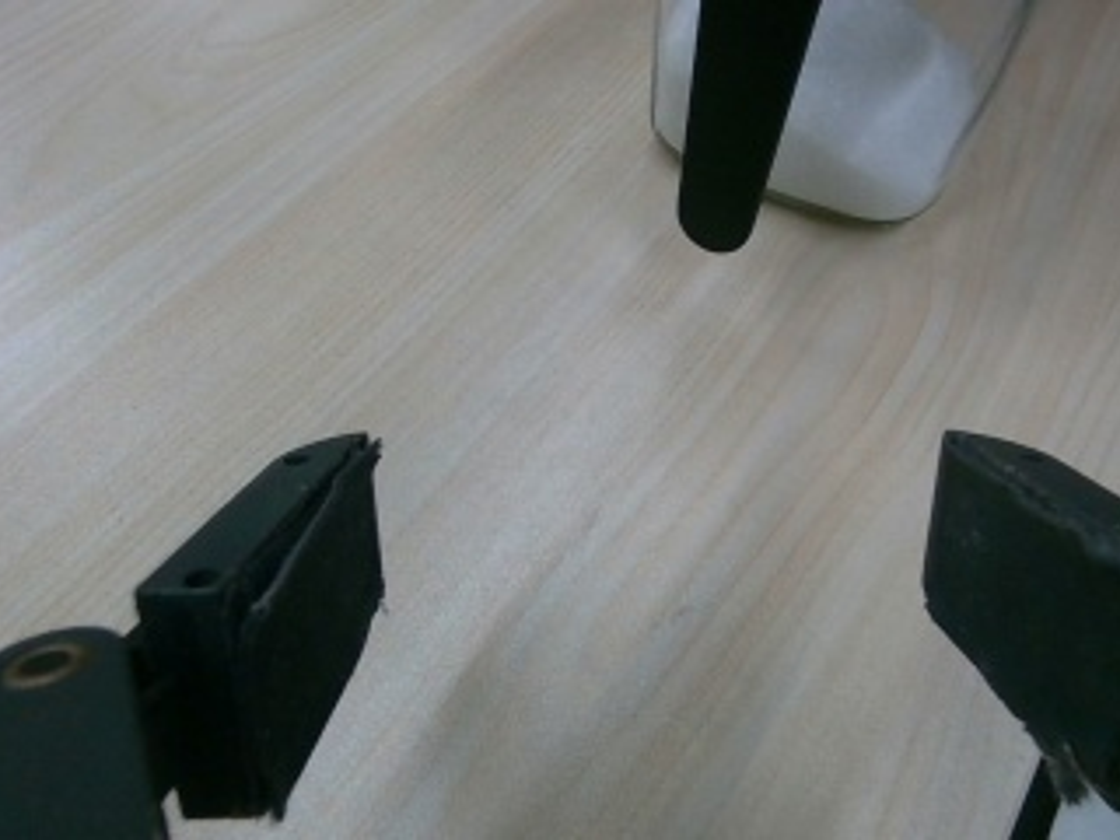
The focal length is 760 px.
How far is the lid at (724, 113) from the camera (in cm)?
12.8
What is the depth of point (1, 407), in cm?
15.7
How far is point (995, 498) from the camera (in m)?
0.09
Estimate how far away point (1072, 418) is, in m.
0.15
